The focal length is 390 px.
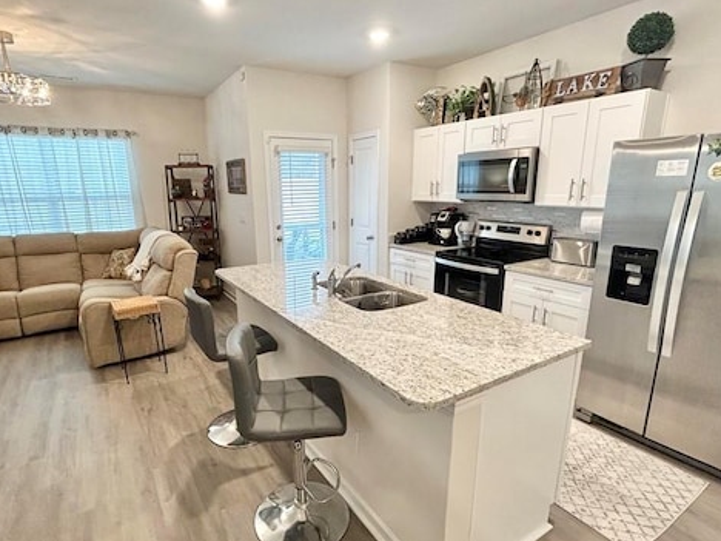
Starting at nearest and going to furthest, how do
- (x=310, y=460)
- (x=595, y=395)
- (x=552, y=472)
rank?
(x=552, y=472), (x=310, y=460), (x=595, y=395)

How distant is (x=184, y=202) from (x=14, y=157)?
1923 mm

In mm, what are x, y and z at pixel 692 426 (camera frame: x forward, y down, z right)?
(2223, 838, 1760)

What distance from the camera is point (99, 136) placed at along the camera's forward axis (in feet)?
15.6

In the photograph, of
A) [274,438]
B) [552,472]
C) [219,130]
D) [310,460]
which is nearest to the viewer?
[274,438]

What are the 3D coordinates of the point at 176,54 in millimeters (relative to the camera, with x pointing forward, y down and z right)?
(3537, -1979, -1710)

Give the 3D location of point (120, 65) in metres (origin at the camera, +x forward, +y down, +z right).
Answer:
(3.78, -2.03, -2.40)

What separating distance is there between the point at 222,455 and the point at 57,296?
9.98 feet

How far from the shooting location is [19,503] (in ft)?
5.89

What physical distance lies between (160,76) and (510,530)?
5.00 metres

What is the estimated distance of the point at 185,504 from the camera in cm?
185

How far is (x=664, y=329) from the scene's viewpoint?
2.24 m

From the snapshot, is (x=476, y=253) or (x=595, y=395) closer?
(x=595, y=395)

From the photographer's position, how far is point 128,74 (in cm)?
412

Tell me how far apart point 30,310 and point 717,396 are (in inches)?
216

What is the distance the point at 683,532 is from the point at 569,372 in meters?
1.01

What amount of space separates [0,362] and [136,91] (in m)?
3.54

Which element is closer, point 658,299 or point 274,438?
point 274,438

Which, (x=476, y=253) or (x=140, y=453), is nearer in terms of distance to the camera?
(x=140, y=453)

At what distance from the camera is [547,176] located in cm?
313

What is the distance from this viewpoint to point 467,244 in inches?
153

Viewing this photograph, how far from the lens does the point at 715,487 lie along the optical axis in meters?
2.13

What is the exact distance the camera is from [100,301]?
3176 mm
